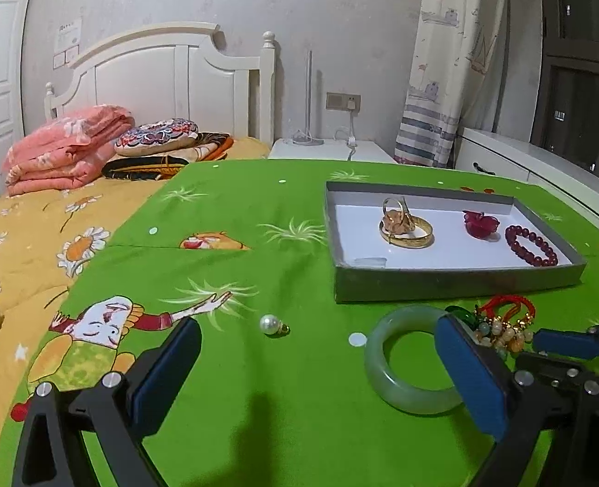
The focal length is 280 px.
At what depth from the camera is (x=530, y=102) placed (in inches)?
30.71

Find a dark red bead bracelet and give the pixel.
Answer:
(531,245)

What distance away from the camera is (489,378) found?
0.208 ft

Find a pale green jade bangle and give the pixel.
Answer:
[405, 372]

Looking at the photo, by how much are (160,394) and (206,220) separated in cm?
25.6

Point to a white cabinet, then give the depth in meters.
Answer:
[550,171], 0.464 meters

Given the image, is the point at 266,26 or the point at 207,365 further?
the point at 266,26

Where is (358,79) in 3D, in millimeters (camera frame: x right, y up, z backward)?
(285, 819, -1229)

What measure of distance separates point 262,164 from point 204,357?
1.278ft

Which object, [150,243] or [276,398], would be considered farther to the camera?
[150,243]

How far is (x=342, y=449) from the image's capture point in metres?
0.116

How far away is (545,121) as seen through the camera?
0.762 metres

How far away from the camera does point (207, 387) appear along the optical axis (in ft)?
0.481

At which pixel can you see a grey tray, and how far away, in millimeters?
(453, 285), 196 millimeters

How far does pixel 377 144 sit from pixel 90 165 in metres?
1.406

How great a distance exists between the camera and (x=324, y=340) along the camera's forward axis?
179 mm

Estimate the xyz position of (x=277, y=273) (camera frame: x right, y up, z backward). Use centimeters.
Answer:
(-1.8, -2.5, -23.6)

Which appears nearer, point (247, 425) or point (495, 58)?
point (247, 425)

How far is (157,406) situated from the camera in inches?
2.78

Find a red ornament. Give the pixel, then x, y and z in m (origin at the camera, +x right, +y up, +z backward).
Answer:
(481, 223), at (0.206, 0.022, -0.277)

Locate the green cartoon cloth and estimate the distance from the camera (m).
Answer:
[273, 444], 0.120 m

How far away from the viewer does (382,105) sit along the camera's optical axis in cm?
129.9

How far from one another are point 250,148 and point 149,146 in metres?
0.457
